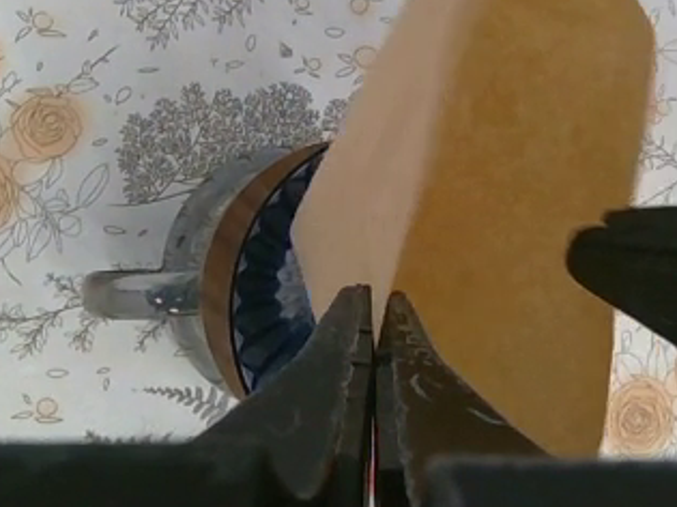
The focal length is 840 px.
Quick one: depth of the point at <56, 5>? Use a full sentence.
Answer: The point at <56, 5> sits 35.0 cm from the camera.
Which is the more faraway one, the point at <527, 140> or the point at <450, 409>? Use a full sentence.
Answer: Ranking the point at <527, 140> and the point at <450, 409> by depth, the farther comes out as the point at <527, 140>.
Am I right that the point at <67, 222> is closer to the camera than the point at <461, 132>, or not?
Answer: No
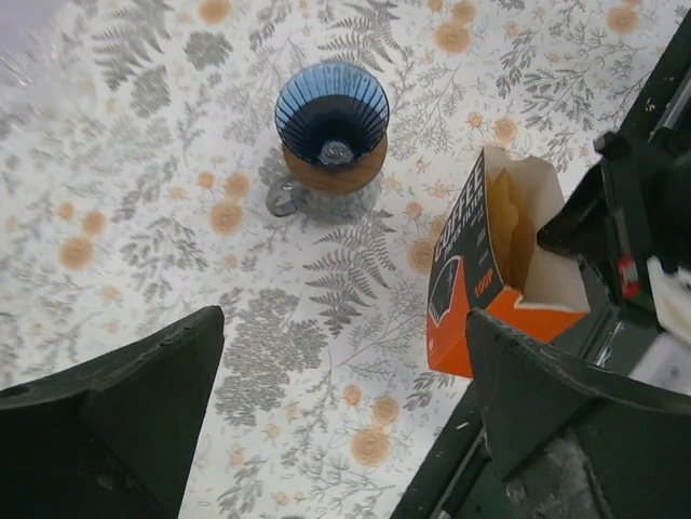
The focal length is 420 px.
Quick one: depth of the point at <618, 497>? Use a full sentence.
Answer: The point at <618, 497> sits 6.7 cm from the camera.
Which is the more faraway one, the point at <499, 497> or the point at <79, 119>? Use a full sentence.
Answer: Ranking the point at <499, 497> and the point at <79, 119> by depth, the farther comes out as the point at <79, 119>.
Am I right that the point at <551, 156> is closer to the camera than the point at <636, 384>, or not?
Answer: No
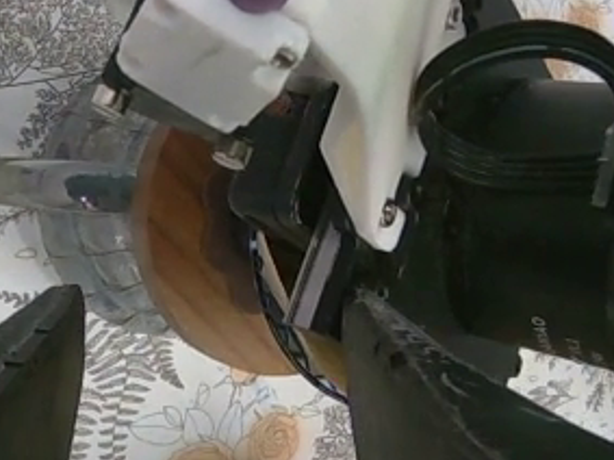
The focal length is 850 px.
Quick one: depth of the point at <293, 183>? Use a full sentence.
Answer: The point at <293, 183> sits 16.3 cm from the camera.
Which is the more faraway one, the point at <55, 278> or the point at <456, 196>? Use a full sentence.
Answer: Ranking the point at <55, 278> and the point at <456, 196> by depth, the farther comes out as the point at <55, 278>.
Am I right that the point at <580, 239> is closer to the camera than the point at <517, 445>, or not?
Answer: No
